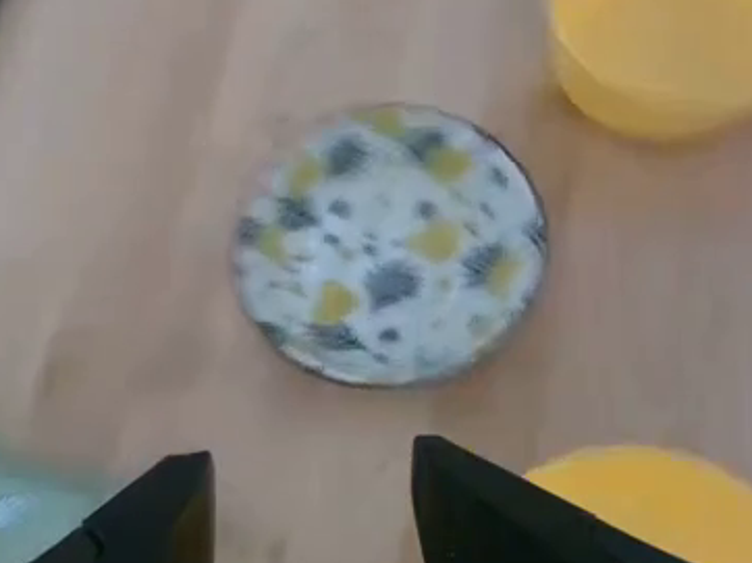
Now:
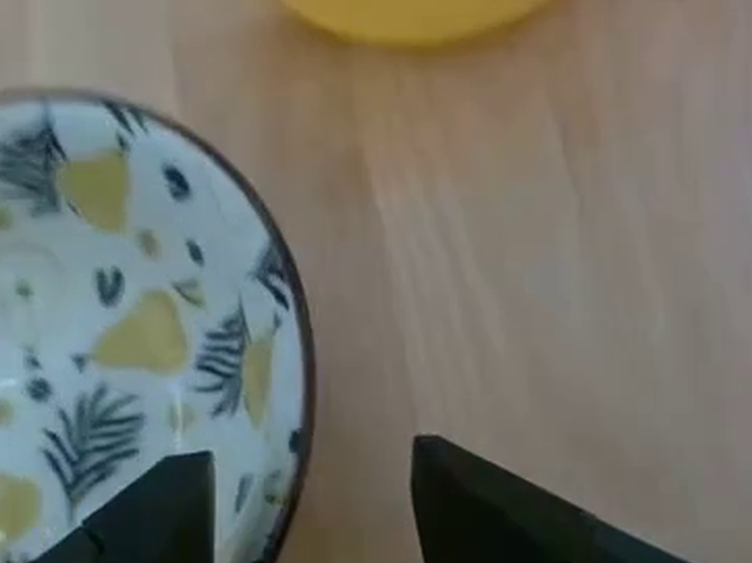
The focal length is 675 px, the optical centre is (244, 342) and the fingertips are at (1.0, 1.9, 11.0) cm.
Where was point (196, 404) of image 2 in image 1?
[456, 280]
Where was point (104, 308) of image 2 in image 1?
[420, 220]
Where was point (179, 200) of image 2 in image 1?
[493, 183]
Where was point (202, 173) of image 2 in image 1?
[514, 177]
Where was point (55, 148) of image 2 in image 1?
[438, 139]
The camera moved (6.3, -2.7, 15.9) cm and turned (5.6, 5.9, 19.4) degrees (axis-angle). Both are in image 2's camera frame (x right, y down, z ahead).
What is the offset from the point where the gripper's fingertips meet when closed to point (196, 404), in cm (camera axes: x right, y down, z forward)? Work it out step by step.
Same point in image 1: (456, 280)
Lens distortion: small
Corrected for the turn = (456, 280) rotated by (-5.6, -5.9, -19.4) degrees = (361, 293)
Parallax in x = 361 - 196 = 165 px
Pixels from centre = 361 - 244 = 117 px
Depth = (focal length * move right - pixels from centre * move ahead) / parallax = (675 * 6.3 - 117 * 15.9) / 165 = (4252.5 - 1860.3) / 165 = 2392.2 / 165 = 14.5 cm
Right of the camera = (x - centre x) * depth / focal length = (196 - 244) * 14.5 / 675 = -1.0 cm
Down from the camera = (y - centre y) * depth / focal length = (404 - 342) * 14.5 / 675 = 1.3 cm
From the fingertips = (right, down, depth) - fingertips = (-1.0, 1.3, 14.5) - (1.0, 1.9, 11.0) = (-2.0, -0.6, 3.5) cm
Would the fingertips close on that exact spot? no
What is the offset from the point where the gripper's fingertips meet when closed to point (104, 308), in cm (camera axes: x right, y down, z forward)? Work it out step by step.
Same point in image 1: (420, 220)
Lens distortion: small
Corrected for the turn = (420, 220) rotated by (-5.6, -5.9, -19.4) degrees = (309, 249)
Parallax in x = 309 - 104 = 205 px
Pixels from centre = 309 - 244 = 65 px
Depth = (focal length * move right - pixels from centre * move ahead) / parallax = (675 * 6.3 - 65 * 15.9) / 205 = (4252.5 - 1033.5) / 205 = 3219 / 205 = 15.7 cm
Right of the camera = (x - centre x) * depth / focal length = (104 - 244) * 15.7 / 675 = -3.3 cm
Down from the camera = (y - centre y) * depth / focal length = (308 - 342) * 15.7 / 675 = -0.8 cm
From the fingertips = (right, down, depth) - fingertips = (-3.3, -0.8, 15.7) - (1.0, 1.9, 11.0) = (-4.3, -2.7, 4.7) cm
Would the fingertips close on that exact spot? no
